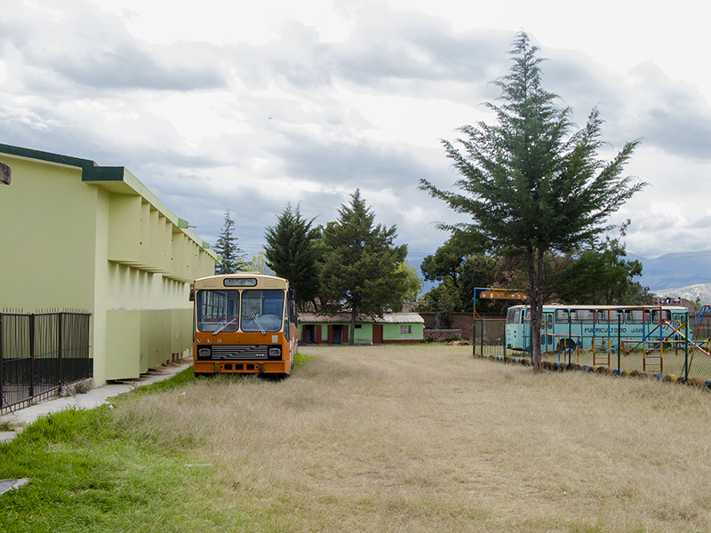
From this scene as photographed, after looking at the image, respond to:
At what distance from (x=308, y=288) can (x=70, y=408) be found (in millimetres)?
43125

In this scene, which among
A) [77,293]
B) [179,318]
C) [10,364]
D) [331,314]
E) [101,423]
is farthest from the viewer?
[331,314]

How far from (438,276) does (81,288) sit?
196ft

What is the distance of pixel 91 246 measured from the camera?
1400cm

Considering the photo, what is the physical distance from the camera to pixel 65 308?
1388 centimetres

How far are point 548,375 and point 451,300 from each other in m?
34.9

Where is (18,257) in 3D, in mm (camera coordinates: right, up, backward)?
(-7932, 219, -13766)

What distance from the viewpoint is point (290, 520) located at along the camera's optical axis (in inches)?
208

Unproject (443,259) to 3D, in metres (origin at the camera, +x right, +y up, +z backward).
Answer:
(10.54, 0.79, -69.75)

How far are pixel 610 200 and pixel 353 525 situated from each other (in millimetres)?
16322

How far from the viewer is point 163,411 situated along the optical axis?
9453mm

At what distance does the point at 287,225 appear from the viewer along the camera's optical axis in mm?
52875

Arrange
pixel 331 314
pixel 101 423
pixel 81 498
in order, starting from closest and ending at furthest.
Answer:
pixel 81 498 → pixel 101 423 → pixel 331 314

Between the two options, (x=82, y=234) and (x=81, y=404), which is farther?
(x=82, y=234)

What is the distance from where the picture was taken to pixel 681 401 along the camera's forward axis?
40.0ft

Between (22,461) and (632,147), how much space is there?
57.3ft

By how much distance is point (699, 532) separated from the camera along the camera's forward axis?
16.7ft

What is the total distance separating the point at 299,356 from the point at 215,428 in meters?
18.2

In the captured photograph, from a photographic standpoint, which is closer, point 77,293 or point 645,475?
point 645,475

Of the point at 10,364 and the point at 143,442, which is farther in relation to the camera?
the point at 10,364

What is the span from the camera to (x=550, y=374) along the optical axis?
18.2 m

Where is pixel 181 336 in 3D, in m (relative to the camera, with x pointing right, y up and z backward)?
(-7.77, -3.12, -26.19)

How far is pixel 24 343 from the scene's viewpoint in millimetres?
11156
